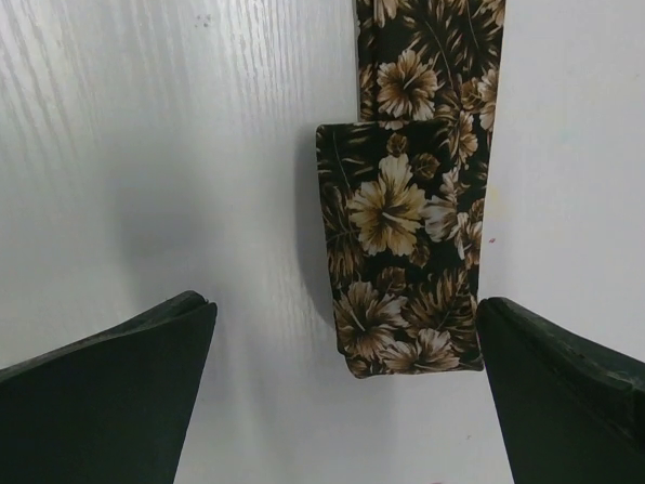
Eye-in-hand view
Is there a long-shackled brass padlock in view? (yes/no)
No
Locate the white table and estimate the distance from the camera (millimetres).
(113, 149), 158 millimeters
